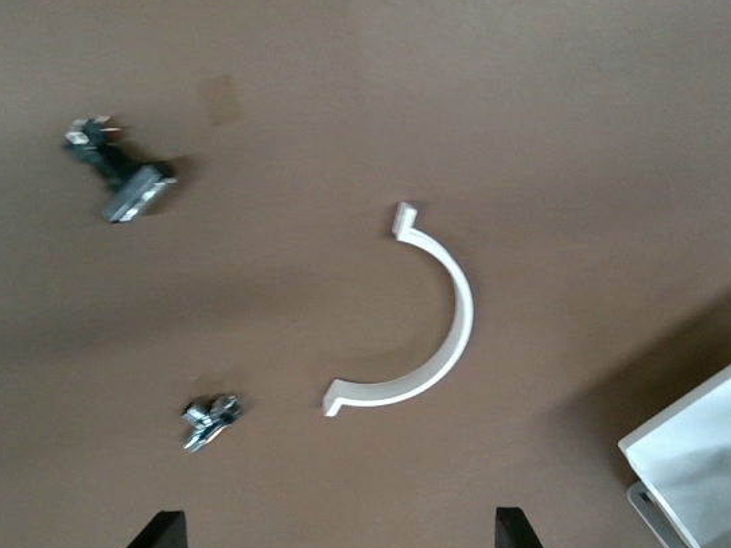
1. Would the gripper still be short of the white curved strip at (463, 318) after advancing 40 centimetres in the direction it points?
no
2. Is the white curved strip at (463, 318) to your left, gripper-wise?
no
3. I'm the arm. In my wrist camera, how far is the white curved strip at (463, 318) above or below where I'm pointing? Don't use digits.
four centimetres up
